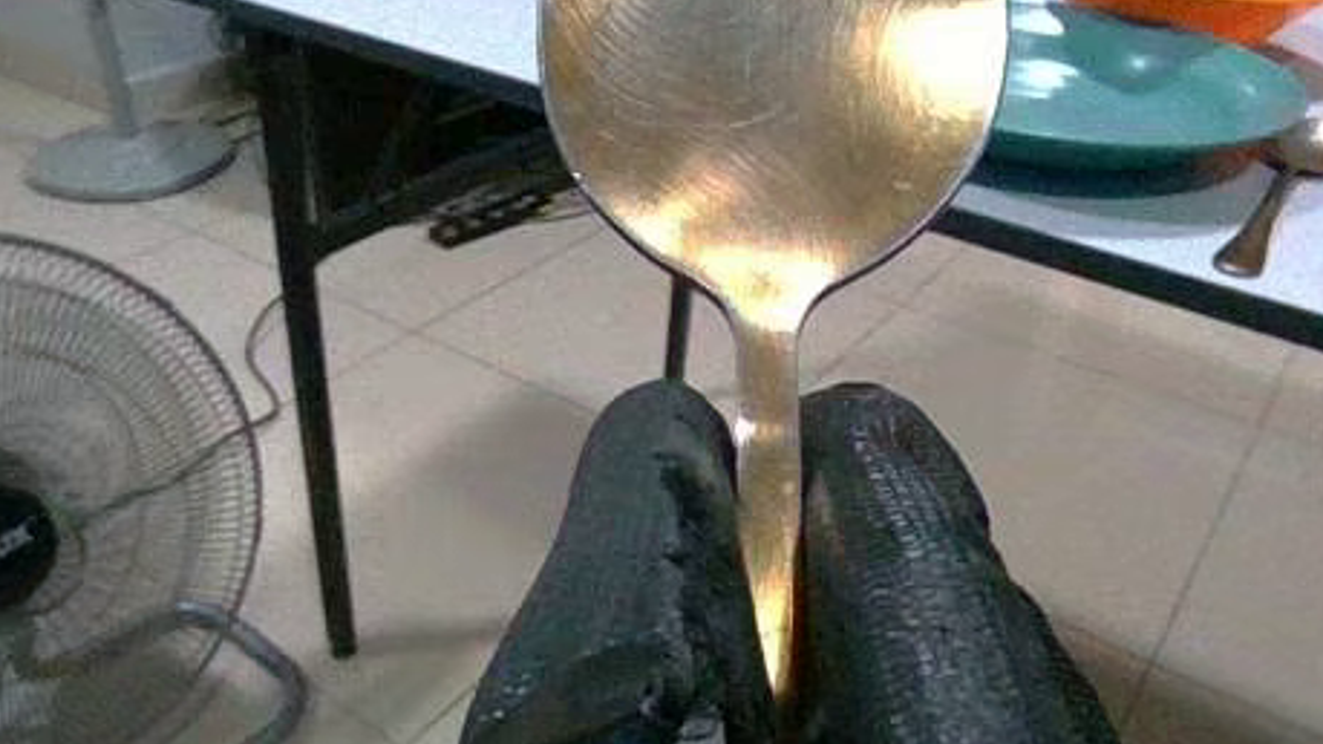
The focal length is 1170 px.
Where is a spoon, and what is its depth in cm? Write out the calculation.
Position in the image: (771, 24)
Endpoints: (543, 93), (923, 229)
Apparent size = √((923 − 543)² + (229 − 93)²) = 404 px
Actual size ≈ 4.1 cm
Distance = focal length × actual size / apparent size = 1170 × 4.1 / 404 = 11.9 cm
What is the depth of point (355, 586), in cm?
120.5
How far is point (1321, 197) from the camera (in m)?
0.51
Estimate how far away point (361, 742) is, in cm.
105.1
